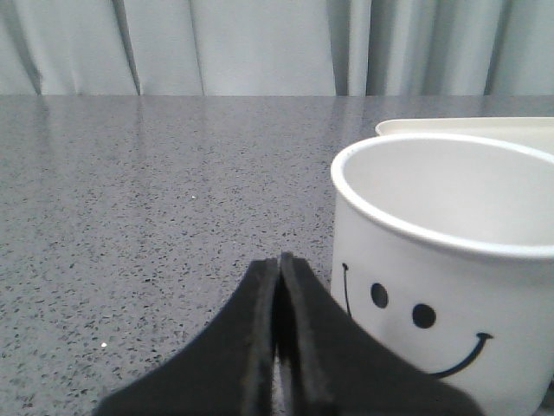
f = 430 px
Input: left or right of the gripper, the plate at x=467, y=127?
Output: Right.
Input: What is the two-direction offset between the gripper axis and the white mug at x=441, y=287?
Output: 1.8 in right, then 0.1 in up.
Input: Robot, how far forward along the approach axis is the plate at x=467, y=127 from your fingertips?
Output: 13.6 in.
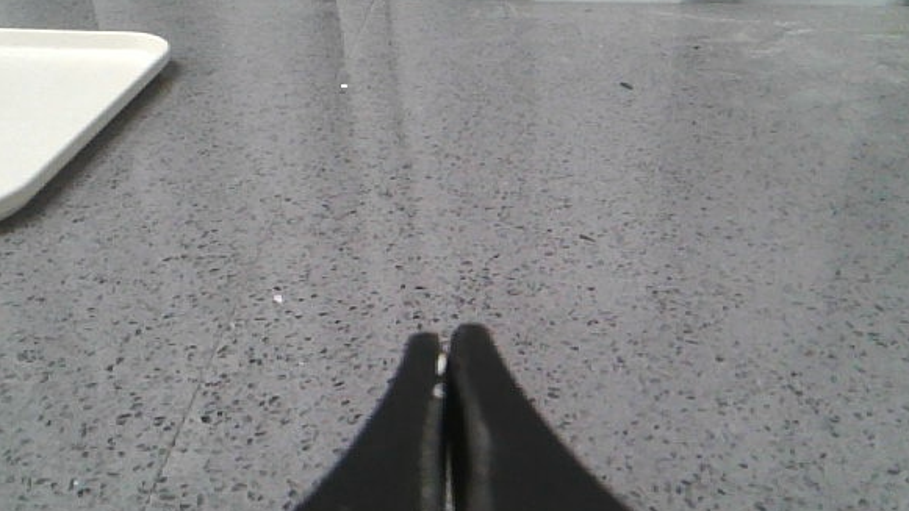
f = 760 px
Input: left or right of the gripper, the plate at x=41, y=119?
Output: Left.
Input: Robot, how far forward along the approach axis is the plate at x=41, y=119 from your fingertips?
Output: 10.6 in.
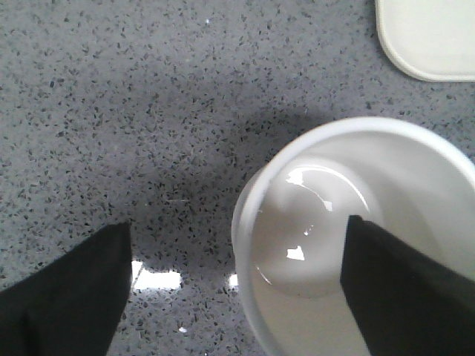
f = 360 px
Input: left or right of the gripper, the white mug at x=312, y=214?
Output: Right.
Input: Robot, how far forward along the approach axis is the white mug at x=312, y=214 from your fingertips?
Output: 3.4 in.
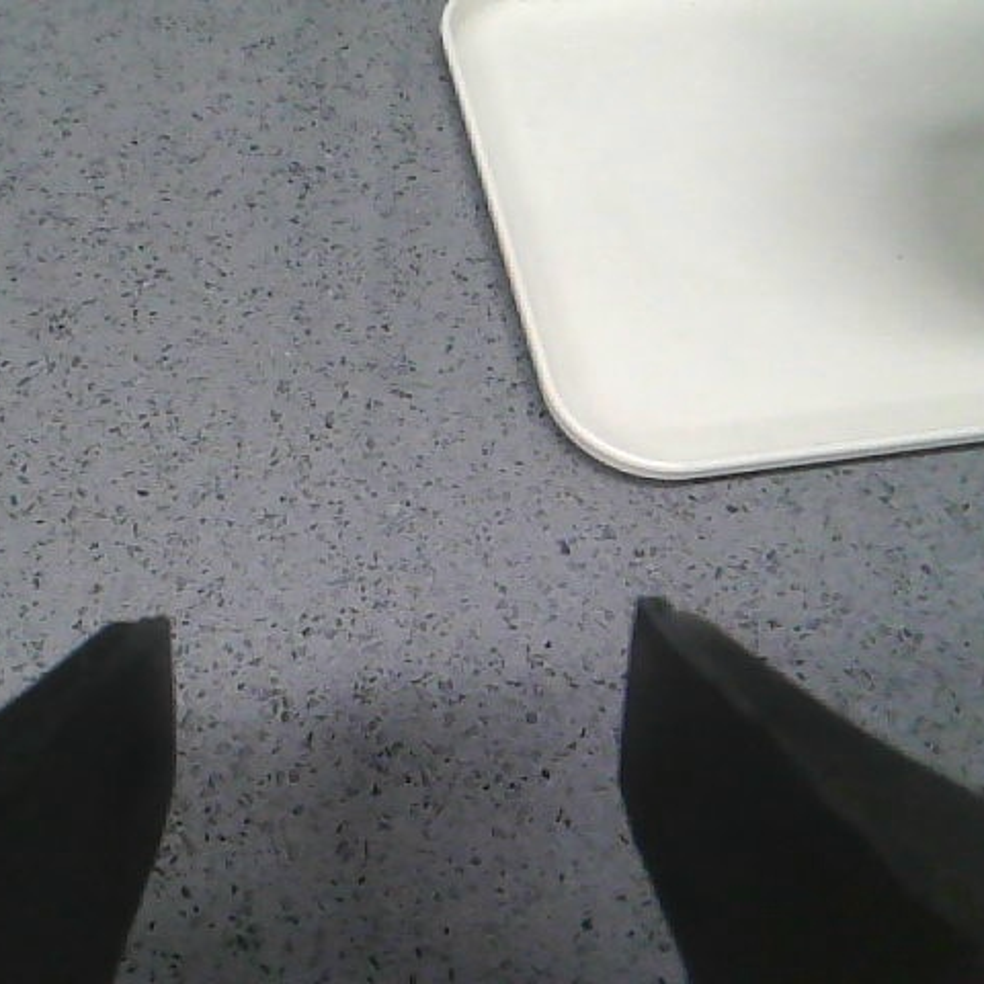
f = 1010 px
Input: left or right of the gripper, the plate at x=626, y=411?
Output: Right.
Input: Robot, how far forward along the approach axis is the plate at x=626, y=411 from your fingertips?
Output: 7.2 in.
